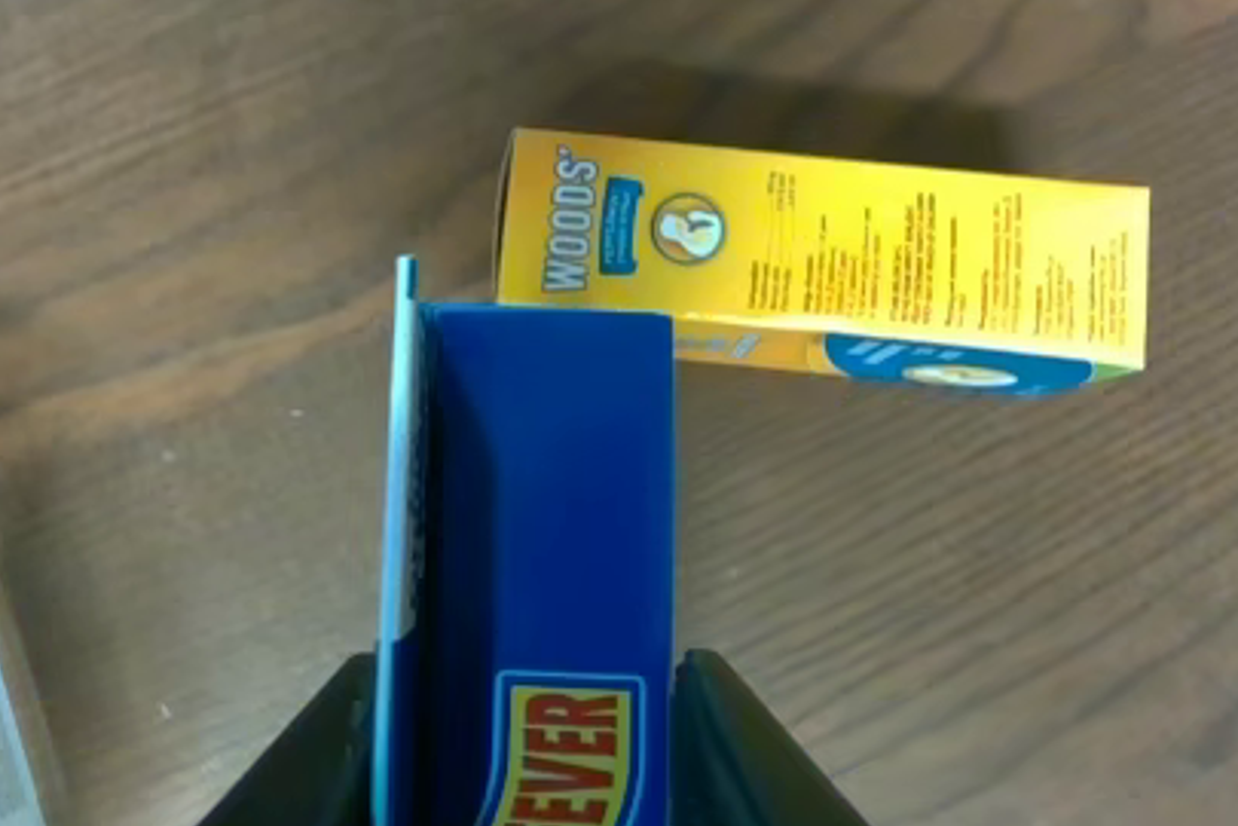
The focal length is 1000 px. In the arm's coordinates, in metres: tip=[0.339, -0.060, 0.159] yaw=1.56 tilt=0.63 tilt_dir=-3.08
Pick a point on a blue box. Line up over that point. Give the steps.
Blue box: at (530, 481)
Spot straight below the gripper: (529, 730)
Offset right in the picture ≈ 0.001 m
Offset up in the picture ≈ 0.022 m
Picture right, in the arm's axes = (cos(yaw), sin(yaw)) = (cos(1.56), sin(1.56)) = (0.011, 1.000)
Picture up, in the arm's axes = (-sin(yaw), cos(yaw)) = (-1.000, 0.011)
Move = offset right · picture right + offset up · picture up = 0.001 · (0.011, 1.000) + 0.022 · (-1.000, 0.011) = (-0.022, 0.001) m
Target = tip + move = (0.339, -0.060) + (-0.022, 0.001) = (0.317, -0.059) m
Distance to move = √((-0.022)² + 0.001²) = 0.022 m
Lined up to begin with (within 0.02 m)? 0.022 ≥ 0.02, so no
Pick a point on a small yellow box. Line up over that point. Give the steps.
Small yellow box: at (884, 273)
Spot straight below the gripper: (529, 730)
Offset right in the picture ≈ 0.069 m
Offset up in the picture ≈ 0.077 m
Picture right, in the arm's axes = (cos(yaw), sin(yaw)) = (cos(1.56), sin(1.56)) = (0.011, 1.000)
Picture up, in the arm's axes = (-sin(yaw), cos(yaw)) = (-1.000, 0.011)
Move = offset right · picture right + offset up · picture up = 0.069 · (0.011, 1.000) + 0.077 · (-1.000, 0.011) = (-0.076, 0.070) m
Target = tip + move = (0.339, -0.060) + (-0.076, 0.070) = (0.263, 0.010) m
Distance to move = √((-0.076)² + 0.070²) = 0.103 m
Lined up to begin with (within 0.02 m)? 0.103 ≥ 0.02, so no
